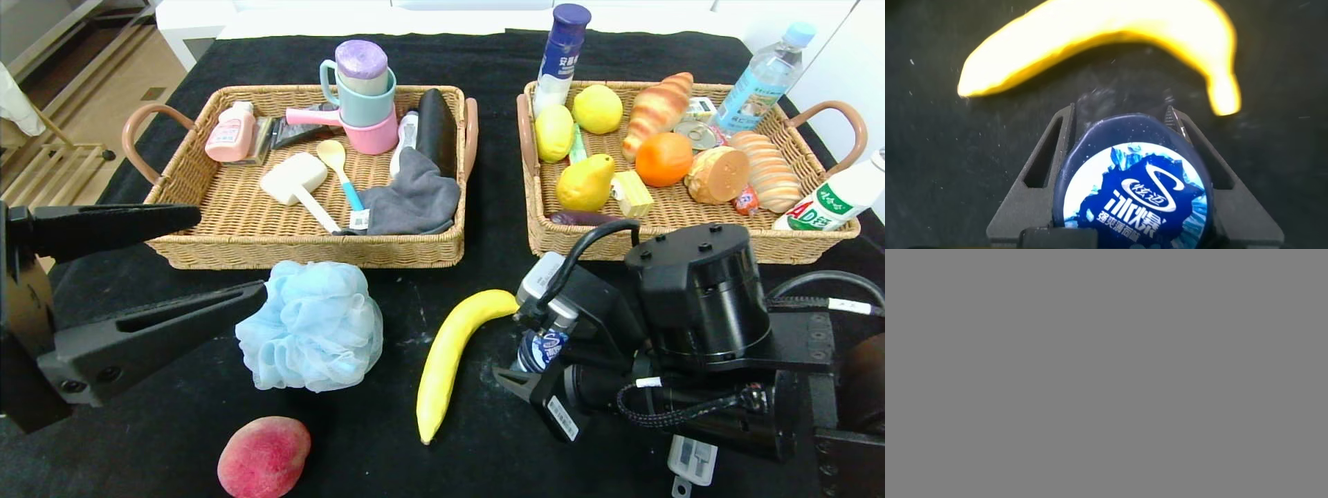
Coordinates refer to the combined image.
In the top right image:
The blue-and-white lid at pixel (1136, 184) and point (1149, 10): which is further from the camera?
point (1149, 10)
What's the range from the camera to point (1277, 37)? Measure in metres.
0.153
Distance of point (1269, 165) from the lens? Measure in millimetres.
150
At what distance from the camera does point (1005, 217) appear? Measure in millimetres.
67
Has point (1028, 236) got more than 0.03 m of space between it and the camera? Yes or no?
yes
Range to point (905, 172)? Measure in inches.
7.1
